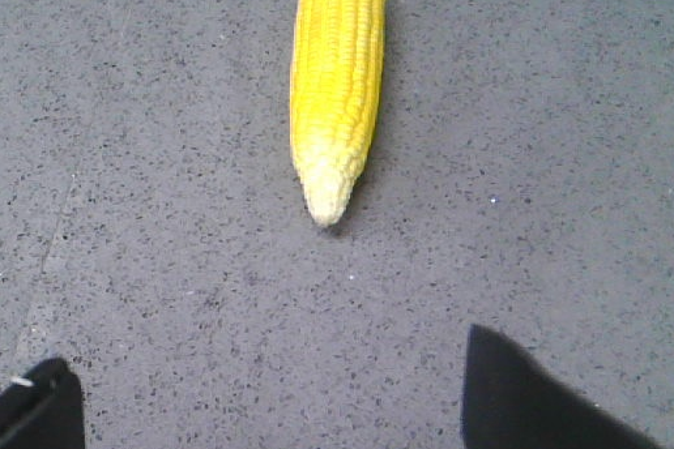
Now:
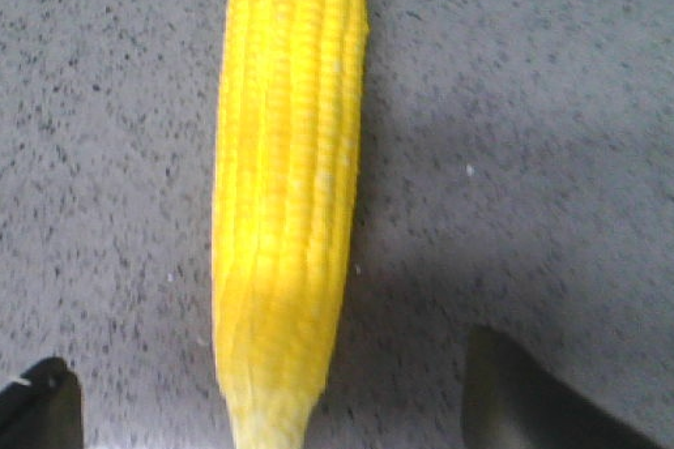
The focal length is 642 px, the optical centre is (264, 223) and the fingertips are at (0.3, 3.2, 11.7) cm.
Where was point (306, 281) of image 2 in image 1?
[352, 87]
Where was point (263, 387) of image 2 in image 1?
[325, 141]
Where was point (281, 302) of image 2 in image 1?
[337, 95]
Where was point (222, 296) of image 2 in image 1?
[298, 103]
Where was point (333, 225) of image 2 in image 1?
[369, 66]
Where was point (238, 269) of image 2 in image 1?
[309, 84]
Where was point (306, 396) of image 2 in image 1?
[354, 152]
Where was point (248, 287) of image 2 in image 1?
[316, 90]
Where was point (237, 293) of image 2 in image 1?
[308, 96]
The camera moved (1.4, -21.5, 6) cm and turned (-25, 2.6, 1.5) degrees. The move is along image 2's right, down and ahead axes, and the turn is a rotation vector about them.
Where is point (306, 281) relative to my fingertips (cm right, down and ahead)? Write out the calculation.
In image 1: (352, 87)
Lens distortion: small
Corrected for the turn = (352, 87) rotated by (25, -2.6, -1.5) degrees = (330, -261)
Shift in y = -261 - 281 = -542 px
Pixels from centre = -261 - 223 = -484 px
Depth = (focal length * move down - pixels from centre * move ahead) / shift = (642 * (-21.5) - (-484) * 6) / (-542) = (-13803 - (-2904)) / (-542) = -10899 / (-542) = 20.1 cm
Right of the camera = (x - centre x) * depth / focal length = (306 - 264) * 20.1 / 642 = 1.3 cm
Down from the camera = (y - centre y) * depth / focal length = (281 - 223) * 20.1 / 642 = 1.8 cm
Offset = (right, down, depth) - fingertips = (1.3, 1.8, 20.1) - (0.3, 3.2, 11.7) = (1.0, -1.4, 8.4) cm
Between the fingers? no
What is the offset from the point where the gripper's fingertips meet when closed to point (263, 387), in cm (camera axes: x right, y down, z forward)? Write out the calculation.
In image 1: (325, 141)
Lens distortion: small
Corrected for the turn = (325, 141) rotated by (25, -2.6, -1.5) degrees = (297, -183)
Shift in y = -183 - 387 = -570 px
Pixels from centre = -183 - 223 = -406 px
Depth = (focal length * move down - pixels from centre * move ahead) / shift = (642 * (-21.5) - (-406) * 6) / (-570) = (-13803 - (-2436)) / (-570) = -11367 / (-570) = 19.9 cm
Right of the camera = (x - centre x) * depth / focal length = (263 - 264) * 19.9 / 642 = 0.0 cm
Down from the camera = (y - centre y) * depth / focal length = (387 - 223) * 19.9 / 642 = 5.1 cm
Offset = (right, down, depth) - fingertips = (0.0, 5.1, 19.9) - (0.3, 3.2, 11.7) = (-0.3, 1.9, 8.2) cm
Between the fingers? no
